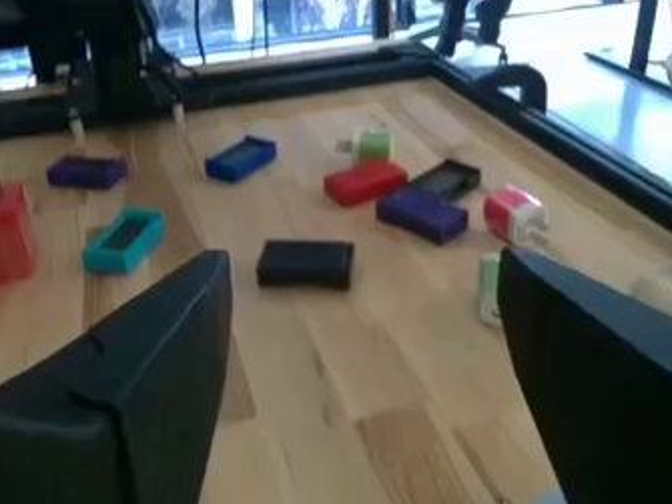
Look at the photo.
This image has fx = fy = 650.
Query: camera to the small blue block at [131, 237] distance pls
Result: approx. 47.1 cm
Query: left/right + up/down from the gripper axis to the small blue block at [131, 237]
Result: 14.6 cm left, 16.3 cm down
